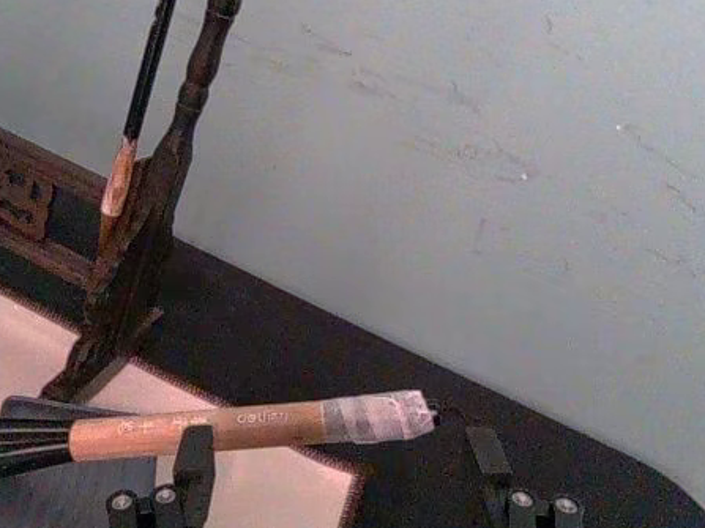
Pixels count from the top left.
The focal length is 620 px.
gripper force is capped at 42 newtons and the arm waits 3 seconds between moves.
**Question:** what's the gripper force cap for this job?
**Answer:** 42 newtons

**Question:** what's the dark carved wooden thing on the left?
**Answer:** it's a wooden stand with a brush hanging from it.

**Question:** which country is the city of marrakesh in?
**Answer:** morocco

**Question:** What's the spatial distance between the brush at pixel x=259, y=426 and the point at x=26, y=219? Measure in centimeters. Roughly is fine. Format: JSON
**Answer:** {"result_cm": 19}

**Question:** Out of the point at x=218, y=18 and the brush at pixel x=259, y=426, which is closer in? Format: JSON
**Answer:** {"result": "brush at pixel x=259, y=426"}

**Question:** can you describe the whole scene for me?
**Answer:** a gripper's two dark fingers reach in from the bottom, near a wooden-handled item with a clear plastic wrap on its end. behind it, a dark carved wooden stand with a brush hanging from it sits on a black surface, partly next to a pale mat. the background is a plain, scuffed grey-blue wall or panel.

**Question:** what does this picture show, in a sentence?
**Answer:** it shows a robot gripper near a brush with a light wooden handle, with a dark wooden brush stand and a pale mat on a black surface.

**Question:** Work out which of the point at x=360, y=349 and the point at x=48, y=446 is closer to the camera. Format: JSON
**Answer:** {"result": "point at x=48, y=446"}

